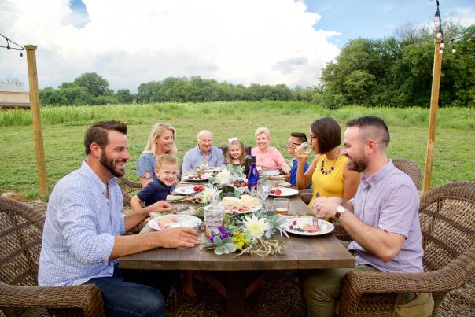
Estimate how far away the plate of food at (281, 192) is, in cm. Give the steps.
Endpoints: (269, 192), (298, 192)
True size ≈ 26.7 cm
Size in pixels = 298 − 269 = 29 px
Focal length ≈ 330 px
Distance from the camera = focal length × true size ÷ size in pixels = 330 × 26.7 ÷ 29 = 303.8 cm
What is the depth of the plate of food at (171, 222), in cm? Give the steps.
Endpoints: (148, 222), (201, 221)
True size ≈ 34.4 cm
Size in pixels = √((201 − 148)² + (222 − 221)²) = 53 px
Distance from the camera = focal length × true size ÷ size in pixels = 330 × 34.4 ÷ 53 = 214.2 cm
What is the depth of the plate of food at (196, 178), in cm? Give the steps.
Endpoints: (181, 179), (209, 177)
True size ≈ 33.1 cm
Size in pixels = √((209 − 181)² + (179 − 177)²) = 28 px
Distance from the camera = focal length × true size ÷ size in pixels = 330 × 33.1 ÷ 28 = 390.1 cm
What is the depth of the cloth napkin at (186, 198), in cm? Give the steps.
Endpoints: (167, 198), (202, 198)
True size ≈ 29.3 cm
Size in pixels = 202 − 167 = 35 px
Distance from the camera = focal length × true size ÷ size in pixels = 330 × 29.3 ÷ 35 = 276.3 cm
